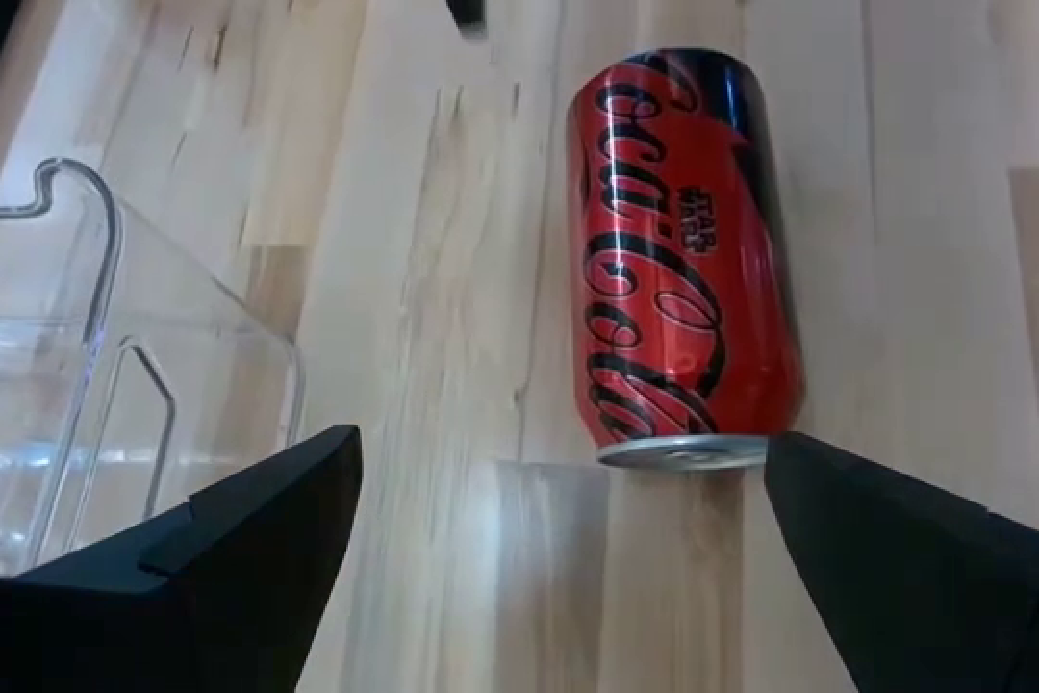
At what distance from the camera does the can appear (cm)? Roughly is fine. 16 centimeters.
How wide should I open the fingers to get around the can (cm)? Roughly is fine. 6 centimeters.
